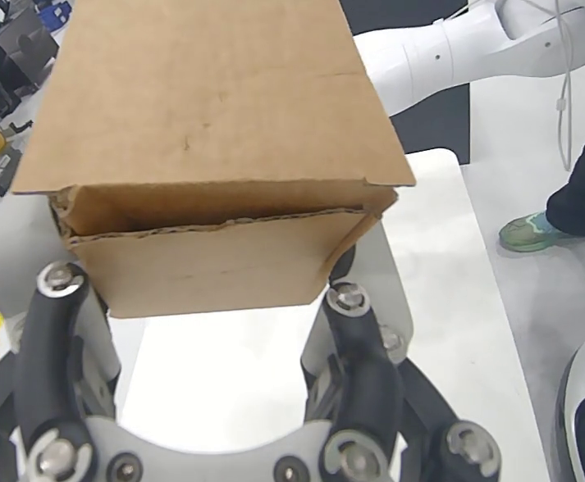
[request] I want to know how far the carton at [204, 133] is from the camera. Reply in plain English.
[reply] The carton at [204, 133] sits 82 millimeters from the camera.
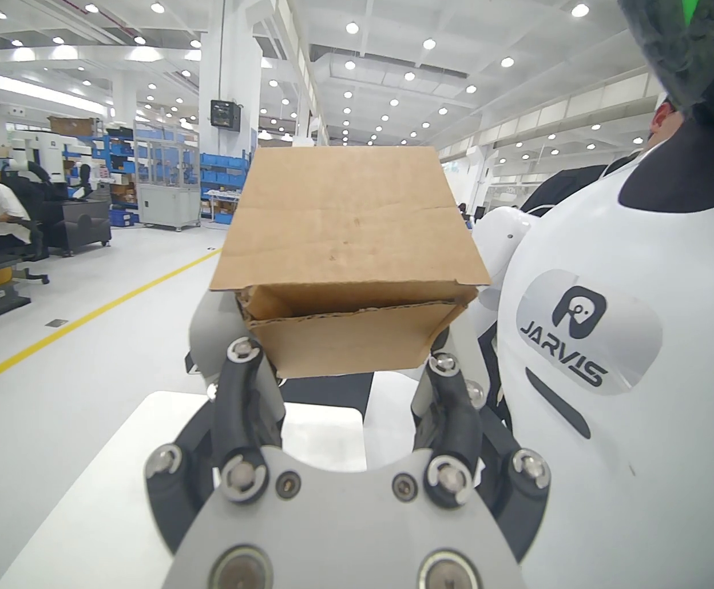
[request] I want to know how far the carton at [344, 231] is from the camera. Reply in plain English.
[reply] The carton at [344, 231] sits 97 millimeters from the camera.
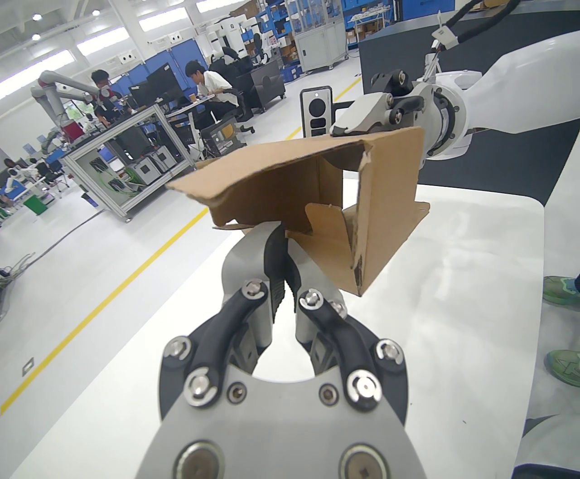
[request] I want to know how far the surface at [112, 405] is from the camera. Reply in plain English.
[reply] The surface at [112, 405] sits 364 millimeters from the camera.
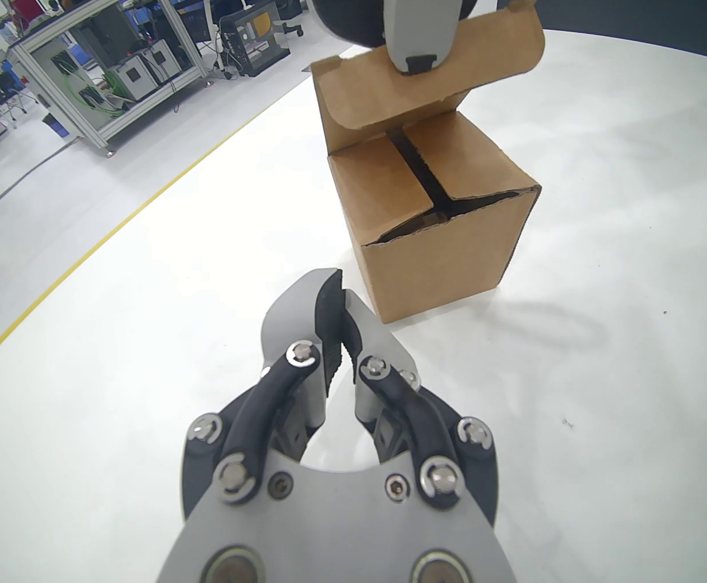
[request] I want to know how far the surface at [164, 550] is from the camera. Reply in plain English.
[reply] The surface at [164, 550] sits 138 millimeters from the camera.
